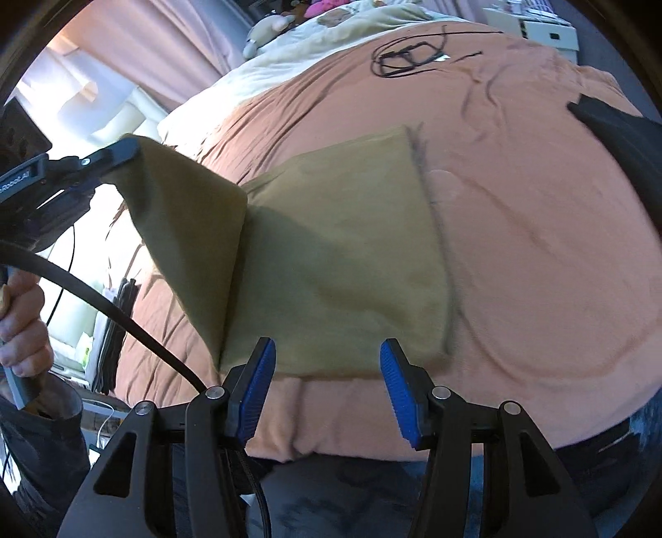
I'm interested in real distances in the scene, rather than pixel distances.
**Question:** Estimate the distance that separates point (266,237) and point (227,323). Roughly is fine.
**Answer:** approx. 12 centimetres

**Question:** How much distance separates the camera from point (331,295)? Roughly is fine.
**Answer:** approx. 25 centimetres

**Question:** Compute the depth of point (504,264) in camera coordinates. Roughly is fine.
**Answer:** approx. 19 centimetres

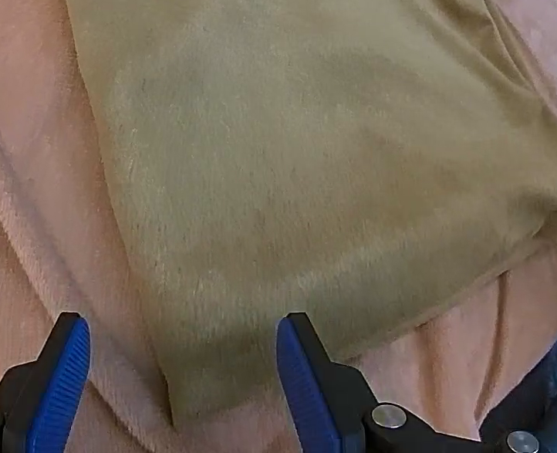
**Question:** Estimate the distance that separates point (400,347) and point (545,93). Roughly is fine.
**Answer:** approx. 26 centimetres

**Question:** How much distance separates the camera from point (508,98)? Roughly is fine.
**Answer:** approx. 24 centimetres

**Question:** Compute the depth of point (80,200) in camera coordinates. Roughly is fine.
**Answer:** approx. 14 centimetres

